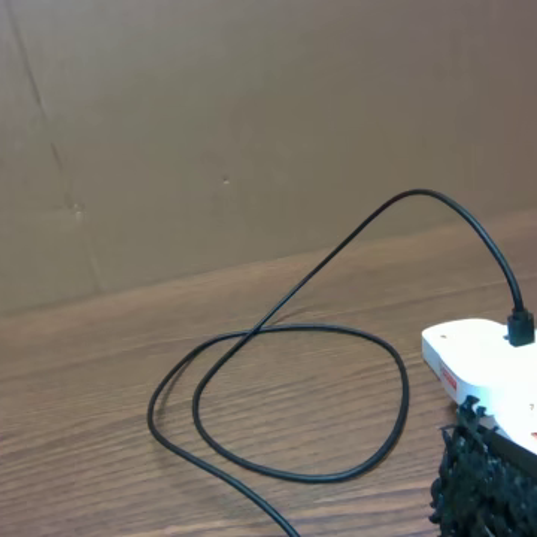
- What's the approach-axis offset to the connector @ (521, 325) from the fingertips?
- The connector @ (521, 325): 18.1 cm.
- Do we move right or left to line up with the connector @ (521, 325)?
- It's right for the connector @ (521, 325).
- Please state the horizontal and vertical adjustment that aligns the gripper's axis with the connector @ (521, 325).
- Move the gripper 18.6 cm to the right and 8.3 cm down.
